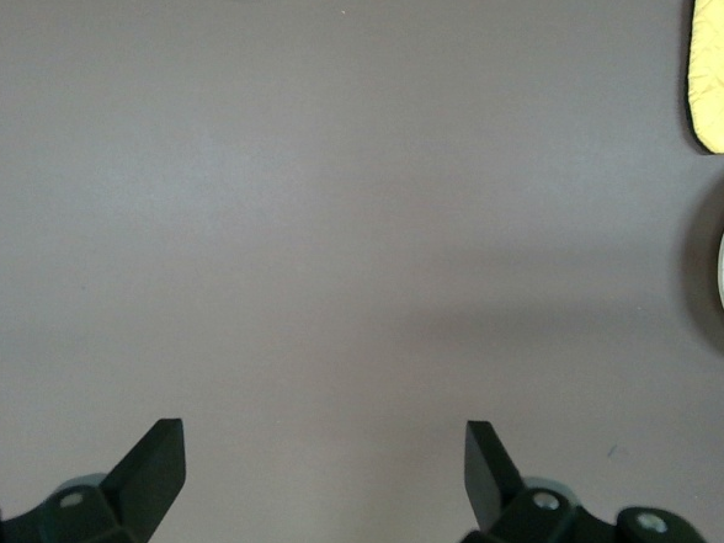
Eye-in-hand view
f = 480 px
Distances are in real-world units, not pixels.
| range the point at (123, 313) to the point at (378, 429) | 37.7 centimeters |
| distance the point at (201, 74) to the point at (106, 6) | 14.4 centimeters |
| Euclidean distance the point at (658, 315) to the point at (5, 403) | 89.5 centimeters |
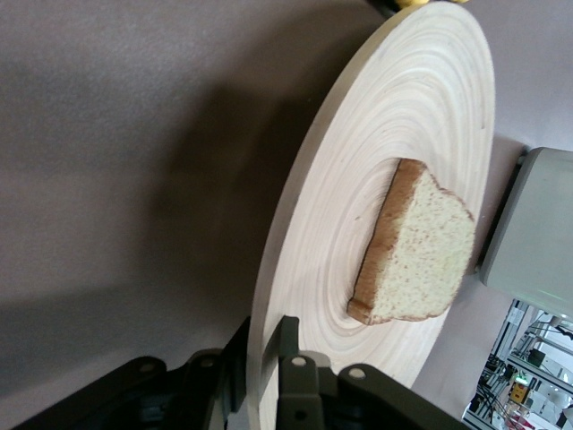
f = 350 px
| range the point at (376, 401) to the point at (520, 247) | 55.1 centimeters |
| distance the point at (470, 124) to the point at (301, 260) | 19.2 centimeters |
| Euclidean distance the point at (384, 293) to the point at (457, 399) | 97.1 centimeters |
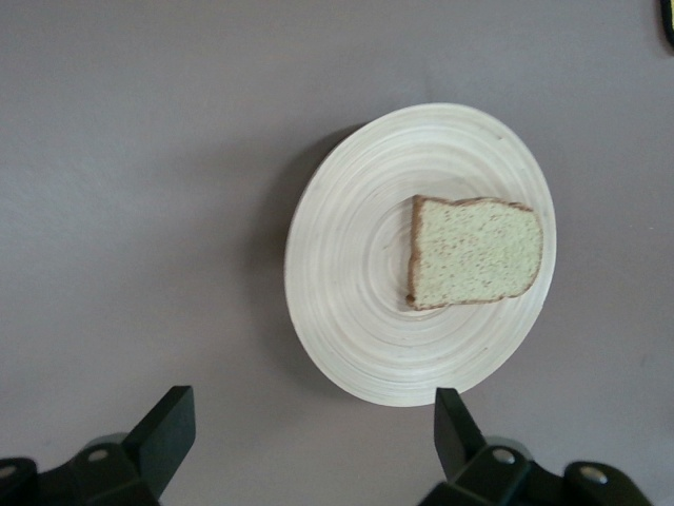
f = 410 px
| range the point at (364, 375) to the point at (277, 192) | 20.2 centimeters |
| distance the point at (454, 433) to the point at (40, 330) | 36.1 centimeters |
| Euclidean distance the point at (361, 50) to the point at (65, 252) | 31.9 centimeters |
